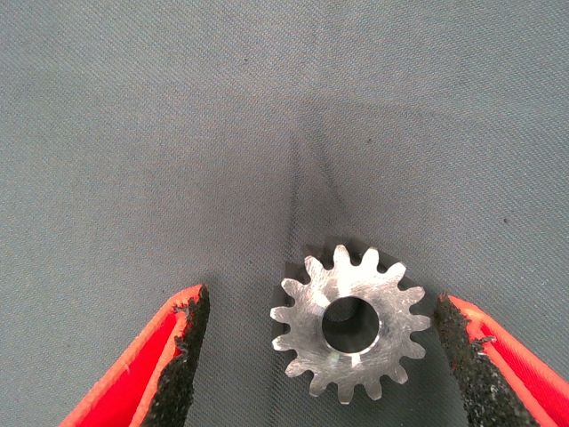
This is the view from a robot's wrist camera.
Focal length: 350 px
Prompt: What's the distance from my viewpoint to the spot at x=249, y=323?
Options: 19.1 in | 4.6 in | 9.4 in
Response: 4.6 in

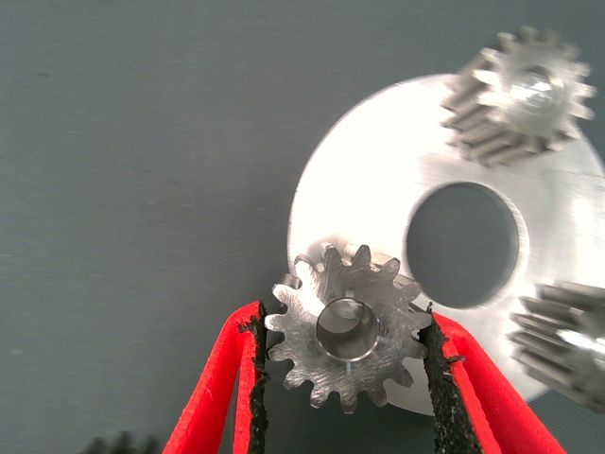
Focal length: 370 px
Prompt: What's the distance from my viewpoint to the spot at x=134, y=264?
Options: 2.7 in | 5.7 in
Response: 5.7 in

